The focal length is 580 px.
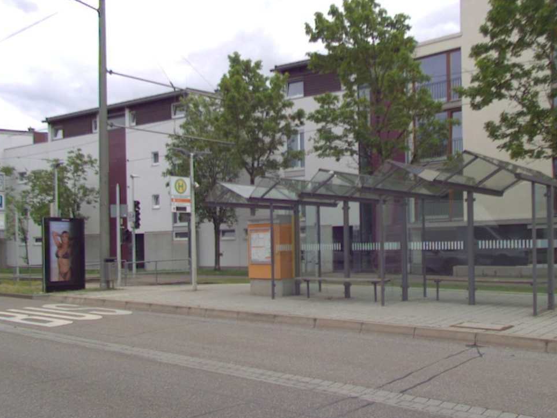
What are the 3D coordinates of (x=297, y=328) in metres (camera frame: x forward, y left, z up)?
(10.31, -0.34, -2.10)

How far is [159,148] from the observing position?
37.4m

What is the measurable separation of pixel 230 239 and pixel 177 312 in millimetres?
21907

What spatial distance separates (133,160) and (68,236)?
67.0ft

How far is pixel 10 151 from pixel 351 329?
144ft

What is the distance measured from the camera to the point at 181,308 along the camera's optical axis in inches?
506

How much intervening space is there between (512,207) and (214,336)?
1880cm

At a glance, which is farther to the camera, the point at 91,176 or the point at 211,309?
the point at 91,176

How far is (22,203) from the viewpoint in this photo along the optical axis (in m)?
37.5

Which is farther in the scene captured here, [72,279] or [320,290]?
[72,279]

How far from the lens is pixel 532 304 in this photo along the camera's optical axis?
37.0 feet

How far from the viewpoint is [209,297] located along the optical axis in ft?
49.0

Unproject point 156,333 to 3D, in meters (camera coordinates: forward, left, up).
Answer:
(10.42, 2.21, -2.21)

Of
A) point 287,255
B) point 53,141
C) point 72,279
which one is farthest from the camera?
point 53,141

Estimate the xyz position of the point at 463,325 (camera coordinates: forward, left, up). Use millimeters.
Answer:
(9038, -2932, -1791)

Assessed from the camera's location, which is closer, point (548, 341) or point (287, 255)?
point (548, 341)

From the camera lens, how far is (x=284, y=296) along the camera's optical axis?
1413 cm

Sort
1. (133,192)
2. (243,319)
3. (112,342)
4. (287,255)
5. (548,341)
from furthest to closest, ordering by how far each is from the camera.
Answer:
1. (133,192)
2. (287,255)
3. (243,319)
4. (112,342)
5. (548,341)

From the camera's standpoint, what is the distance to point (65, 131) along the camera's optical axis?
4240 cm

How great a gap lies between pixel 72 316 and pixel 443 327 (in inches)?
343

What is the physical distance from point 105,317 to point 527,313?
345 inches

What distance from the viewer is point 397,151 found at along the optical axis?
2325 cm

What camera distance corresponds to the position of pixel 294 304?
41.9 ft
